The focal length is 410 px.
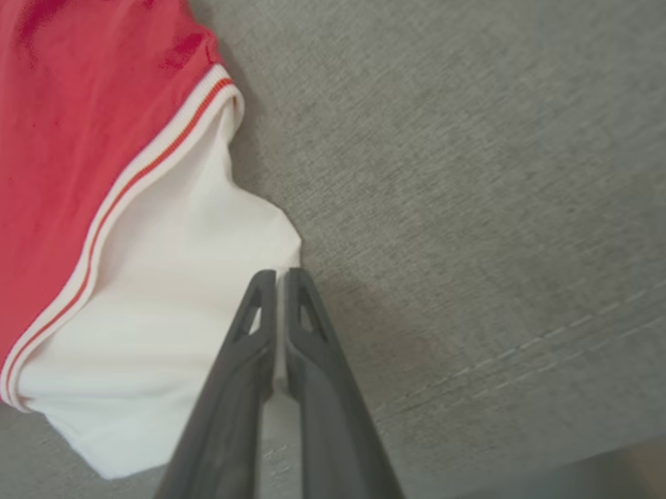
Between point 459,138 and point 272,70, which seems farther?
point 272,70

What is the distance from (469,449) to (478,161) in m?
0.078

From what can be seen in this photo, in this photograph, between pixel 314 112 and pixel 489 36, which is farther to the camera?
pixel 314 112

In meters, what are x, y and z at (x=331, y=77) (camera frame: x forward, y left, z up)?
(0.132, 0.001, 0.055)

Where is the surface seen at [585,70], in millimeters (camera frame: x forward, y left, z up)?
(103, -61, 43)

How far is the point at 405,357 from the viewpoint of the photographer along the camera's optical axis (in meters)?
0.116

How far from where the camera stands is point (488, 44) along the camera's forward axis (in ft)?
0.367

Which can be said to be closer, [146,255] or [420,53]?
[420,53]

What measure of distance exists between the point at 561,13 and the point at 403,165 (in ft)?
0.171

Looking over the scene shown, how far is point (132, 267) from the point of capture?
0.497 ft

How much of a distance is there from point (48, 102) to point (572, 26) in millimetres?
197

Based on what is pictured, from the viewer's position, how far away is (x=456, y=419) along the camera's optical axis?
112 mm

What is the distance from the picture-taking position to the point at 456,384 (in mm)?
112

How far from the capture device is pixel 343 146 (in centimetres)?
12.6

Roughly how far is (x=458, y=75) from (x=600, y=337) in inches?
3.01

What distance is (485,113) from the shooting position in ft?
0.364

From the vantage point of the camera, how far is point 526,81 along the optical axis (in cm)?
10.8

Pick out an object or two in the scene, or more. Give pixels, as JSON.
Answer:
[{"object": "white sleeve", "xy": [164, 298]}]
